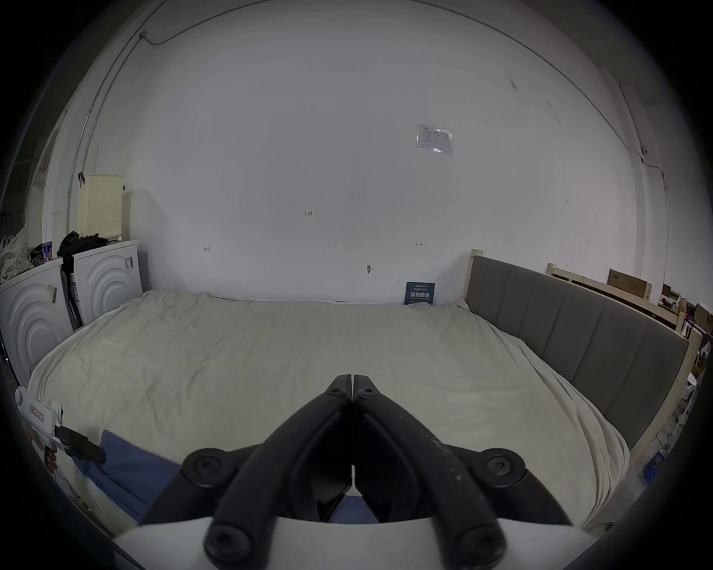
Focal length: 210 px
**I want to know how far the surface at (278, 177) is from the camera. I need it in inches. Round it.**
It's about 39 inches away.

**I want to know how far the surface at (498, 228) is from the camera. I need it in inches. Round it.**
It's about 44 inches away.

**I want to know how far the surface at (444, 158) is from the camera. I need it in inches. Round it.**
It's about 40 inches away.

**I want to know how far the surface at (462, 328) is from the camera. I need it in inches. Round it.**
It's about 32 inches away.

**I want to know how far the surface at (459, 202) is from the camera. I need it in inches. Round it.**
It's about 42 inches away.

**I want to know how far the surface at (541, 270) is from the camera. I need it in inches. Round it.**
It's about 48 inches away.

